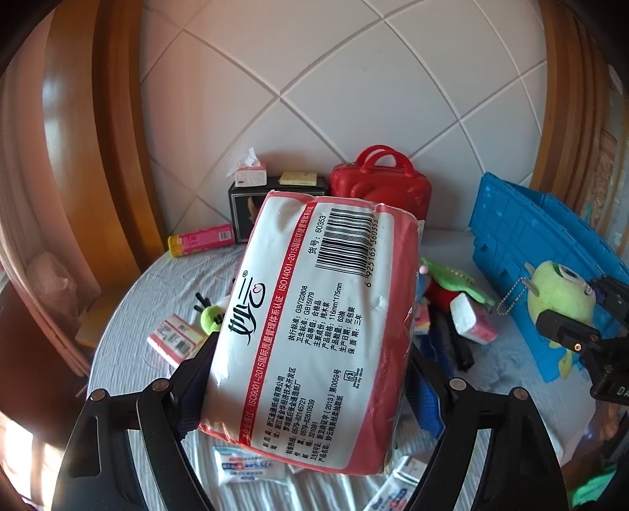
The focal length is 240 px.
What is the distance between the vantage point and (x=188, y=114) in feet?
1.863

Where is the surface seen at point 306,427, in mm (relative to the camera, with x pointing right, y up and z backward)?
(-1, -54, -70)

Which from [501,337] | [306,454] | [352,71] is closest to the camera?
[306,454]

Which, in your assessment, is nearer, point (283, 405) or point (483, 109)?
point (283, 405)

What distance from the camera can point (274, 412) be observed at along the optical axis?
0.241ft

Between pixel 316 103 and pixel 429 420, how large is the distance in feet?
2.468

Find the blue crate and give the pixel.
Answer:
(523, 236)

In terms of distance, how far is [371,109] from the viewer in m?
0.604

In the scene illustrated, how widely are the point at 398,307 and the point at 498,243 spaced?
2.164 feet

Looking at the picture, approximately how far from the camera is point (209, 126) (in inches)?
23.82

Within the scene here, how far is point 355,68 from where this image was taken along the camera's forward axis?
51.7 centimetres

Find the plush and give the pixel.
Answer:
[558, 291]

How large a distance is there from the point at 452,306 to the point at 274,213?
51.3 cm

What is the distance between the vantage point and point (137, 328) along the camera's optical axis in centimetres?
46.9

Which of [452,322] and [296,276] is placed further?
[452,322]

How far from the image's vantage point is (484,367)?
40.7cm

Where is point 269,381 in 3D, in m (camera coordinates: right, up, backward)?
(-0.014, -0.039, -0.077)

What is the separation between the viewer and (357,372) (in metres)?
0.076

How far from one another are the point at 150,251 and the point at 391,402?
92.5 centimetres
